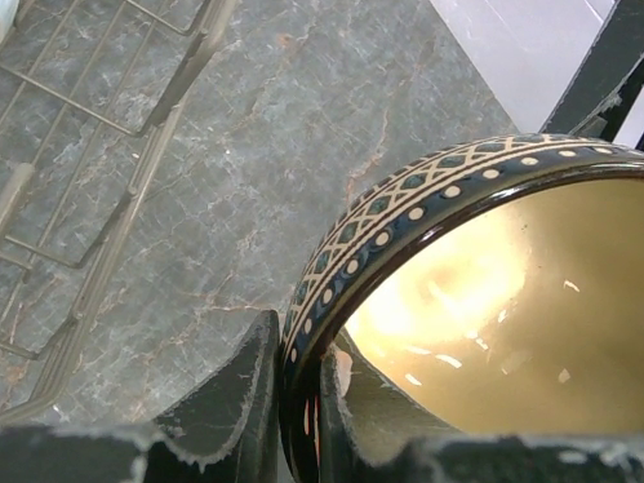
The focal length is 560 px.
**Given the point at [336, 96] and the point at [20, 36], return the one closer to the camera.**
The point at [20, 36] is closest.

**what depth is the point at [542, 230] at**
Looks like 15.1 centimeters.

**Say whether the point at [130, 275] sits closer to the lens than the point at [265, 416] does. (Y/N)**
N

**Checking: how far is the point at [403, 131] from my camera right now?**
Somewhere near 60.7 centimeters.

**What's the camera depth reading for the point at [599, 173]?**
Roughly 10.3 centimeters.

**How distant is the point at [403, 131] from the point at [20, 36]?**
Somewhere around 37.1 centimeters.

**How far apart, point to point, are the point at [336, 96] and the point at [265, 416]?**
The distance is about 51.2 centimeters.

